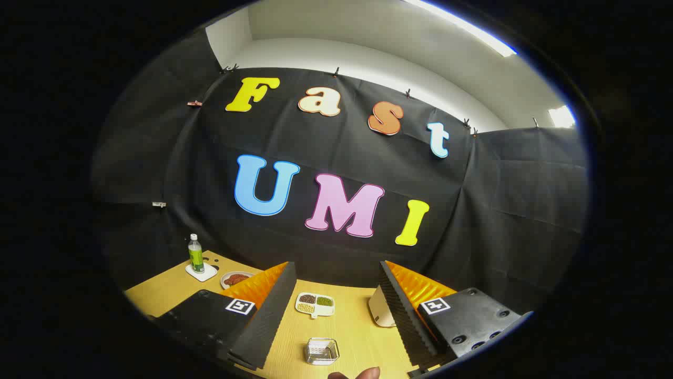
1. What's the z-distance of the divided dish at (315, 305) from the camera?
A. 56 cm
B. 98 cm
A.
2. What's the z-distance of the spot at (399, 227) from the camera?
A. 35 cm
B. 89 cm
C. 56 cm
B.
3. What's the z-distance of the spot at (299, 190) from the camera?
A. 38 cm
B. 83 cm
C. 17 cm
B.
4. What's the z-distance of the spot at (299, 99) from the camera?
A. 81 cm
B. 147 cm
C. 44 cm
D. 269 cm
A.
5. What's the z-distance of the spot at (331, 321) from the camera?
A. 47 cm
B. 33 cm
A.
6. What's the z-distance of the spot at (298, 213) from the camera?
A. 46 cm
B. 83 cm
B.
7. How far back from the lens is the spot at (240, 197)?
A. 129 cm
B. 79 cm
B.
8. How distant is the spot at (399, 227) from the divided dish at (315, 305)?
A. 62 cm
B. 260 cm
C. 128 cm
A.
